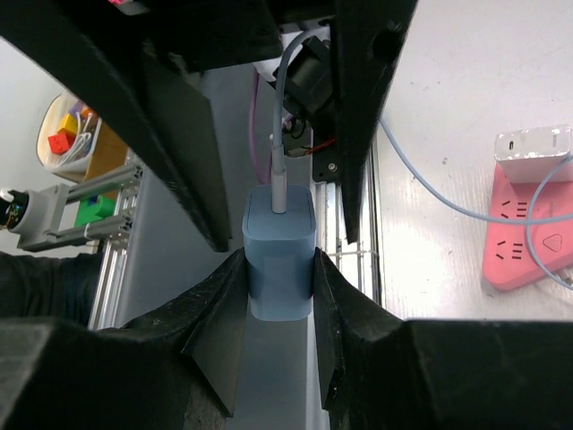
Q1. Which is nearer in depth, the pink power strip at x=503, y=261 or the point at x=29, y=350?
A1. the point at x=29, y=350

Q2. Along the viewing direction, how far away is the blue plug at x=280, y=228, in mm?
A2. about 128 mm

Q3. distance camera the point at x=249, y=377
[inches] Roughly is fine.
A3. about 19 in

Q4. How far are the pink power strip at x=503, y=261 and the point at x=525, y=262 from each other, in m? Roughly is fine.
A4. about 0.02 m

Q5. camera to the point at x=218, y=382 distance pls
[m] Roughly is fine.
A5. about 0.08 m

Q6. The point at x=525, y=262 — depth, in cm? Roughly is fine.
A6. about 32 cm

